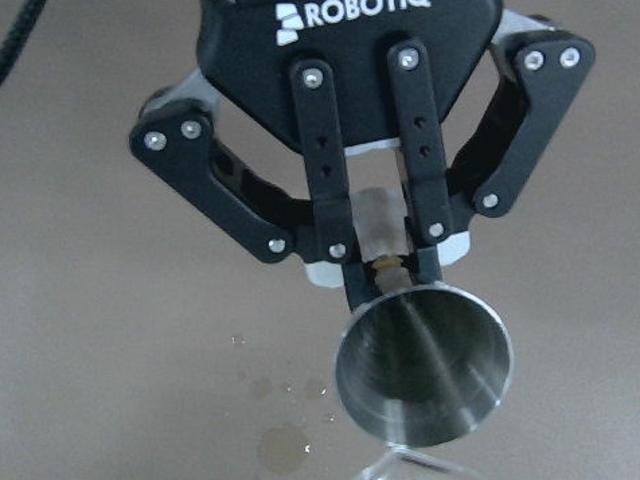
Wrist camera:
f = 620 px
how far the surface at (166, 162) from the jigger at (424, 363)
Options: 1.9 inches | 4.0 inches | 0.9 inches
4.0 inches
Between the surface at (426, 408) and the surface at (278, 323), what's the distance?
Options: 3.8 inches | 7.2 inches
7.2 inches
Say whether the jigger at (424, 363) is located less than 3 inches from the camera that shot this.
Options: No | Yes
No
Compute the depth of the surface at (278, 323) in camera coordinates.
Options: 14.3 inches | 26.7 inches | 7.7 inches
14.3 inches
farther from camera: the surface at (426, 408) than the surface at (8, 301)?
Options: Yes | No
No
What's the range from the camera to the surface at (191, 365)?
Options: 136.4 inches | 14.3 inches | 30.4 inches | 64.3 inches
14.3 inches
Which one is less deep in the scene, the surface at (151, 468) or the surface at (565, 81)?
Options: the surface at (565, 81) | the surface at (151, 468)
the surface at (565, 81)
